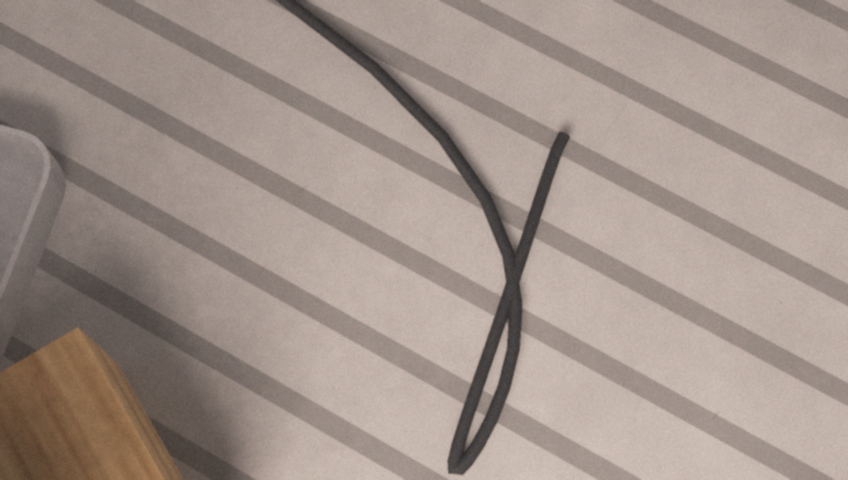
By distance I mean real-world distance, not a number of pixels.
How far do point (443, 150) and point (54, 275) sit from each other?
6.45 inches

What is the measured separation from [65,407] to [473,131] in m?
0.199

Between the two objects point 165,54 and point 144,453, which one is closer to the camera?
point 144,453

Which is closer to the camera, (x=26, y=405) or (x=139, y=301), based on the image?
(x=26, y=405)

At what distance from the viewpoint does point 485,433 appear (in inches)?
19.81

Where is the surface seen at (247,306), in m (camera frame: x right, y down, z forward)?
(-0.070, 0.026, 0.524)

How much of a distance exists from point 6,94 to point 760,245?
31.5cm

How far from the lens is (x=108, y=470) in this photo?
44.3 cm

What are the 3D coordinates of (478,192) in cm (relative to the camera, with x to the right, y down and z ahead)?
(2.2, -1.9, 53.2)

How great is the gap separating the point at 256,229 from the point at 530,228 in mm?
110

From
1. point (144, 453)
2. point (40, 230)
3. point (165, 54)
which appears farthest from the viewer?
point (165, 54)

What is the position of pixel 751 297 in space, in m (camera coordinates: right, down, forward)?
(0.130, 0.023, 0.524)

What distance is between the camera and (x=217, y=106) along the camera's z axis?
21.61 inches

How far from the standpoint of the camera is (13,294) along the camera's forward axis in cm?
51.1

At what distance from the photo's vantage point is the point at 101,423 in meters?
0.448

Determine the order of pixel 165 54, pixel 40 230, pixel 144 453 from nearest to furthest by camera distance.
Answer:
pixel 144 453, pixel 40 230, pixel 165 54

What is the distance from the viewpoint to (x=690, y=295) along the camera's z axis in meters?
0.525

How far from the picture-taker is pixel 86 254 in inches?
20.86

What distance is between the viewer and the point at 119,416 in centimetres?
44.9

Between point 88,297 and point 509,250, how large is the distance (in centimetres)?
16.8

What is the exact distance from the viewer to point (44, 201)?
0.517 metres

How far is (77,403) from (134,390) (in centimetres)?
6.4

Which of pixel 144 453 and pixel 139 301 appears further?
pixel 139 301
